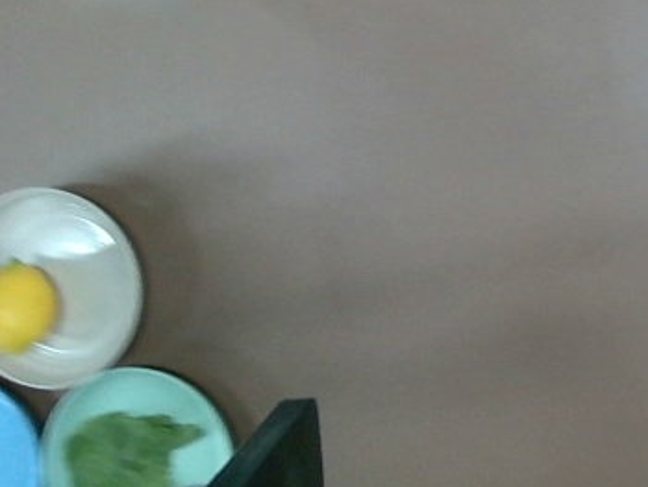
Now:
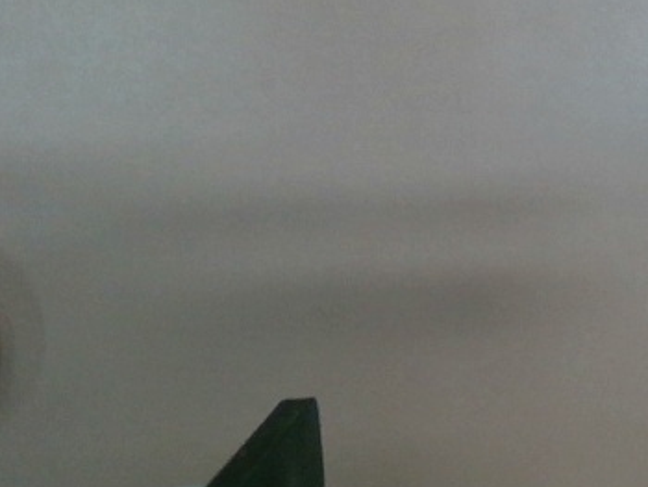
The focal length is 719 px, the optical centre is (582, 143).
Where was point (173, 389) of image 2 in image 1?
[409, 456]
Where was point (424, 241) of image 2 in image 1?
[609, 278]
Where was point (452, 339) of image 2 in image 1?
out of view
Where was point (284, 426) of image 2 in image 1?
on the gripper
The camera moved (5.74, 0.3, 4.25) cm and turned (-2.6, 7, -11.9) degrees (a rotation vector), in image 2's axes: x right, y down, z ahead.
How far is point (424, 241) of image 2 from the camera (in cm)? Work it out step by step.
Match in image 1: (609, 278)
Lens distortion: small
With the camera's turn undone = (609, 278) rotated by (2.6, -7, 11.9) degrees = (497, 239)
Disparity in x = 497 - 424 = 73 px
Pixels from centre = 497 - 582 = -85 px
Depth = (focal length * move right - pixels from centre * move ahead) / disparity = (719 * 5.74 - (-85) * 4.25) / 73 = (4127.06 - (-361.25)) / 73 = 4488.31 / 73 = 61.5 cm
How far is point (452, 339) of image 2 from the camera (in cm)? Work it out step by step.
Match in image 1: out of view, so can't triangulate
Depth by eye: about 61.9 cm
